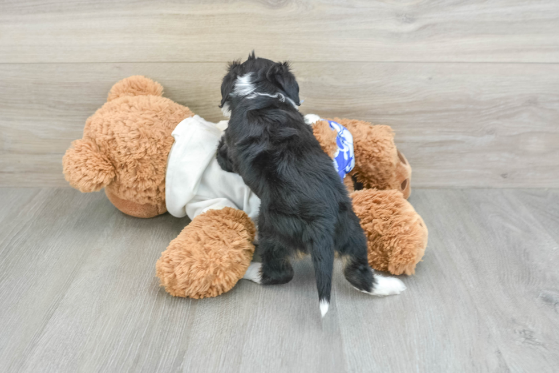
1. Set the gripper width for the teddy bear seen at [216, 198]: how wide is it?
217 mm.
2. Looking at this picture, how long is the teddy bear seen at [216, 198]?
454 mm.
3. Between the teddy bear seen at [216, 198] and the puppy seen at [290, 181], which is nearer the lens?
The puppy.
